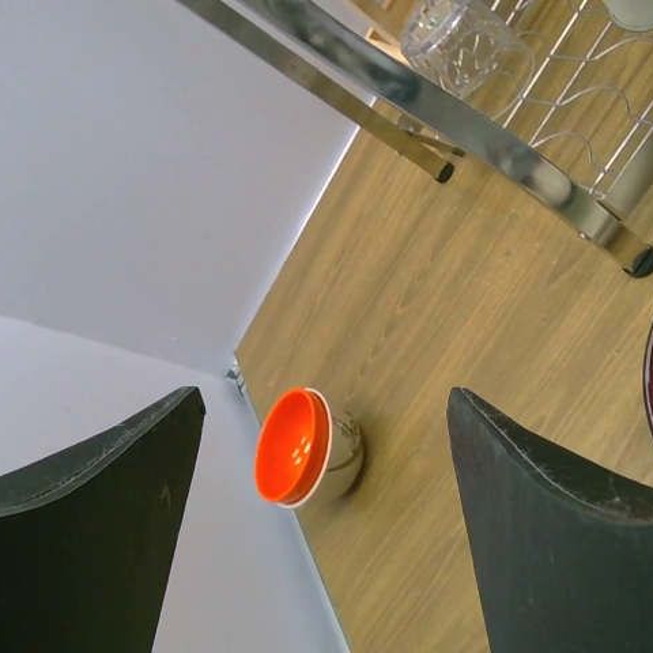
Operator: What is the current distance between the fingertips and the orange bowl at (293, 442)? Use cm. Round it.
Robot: It measures 42 cm.
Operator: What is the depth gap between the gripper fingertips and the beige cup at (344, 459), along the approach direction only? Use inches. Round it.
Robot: Approximately 6 in.
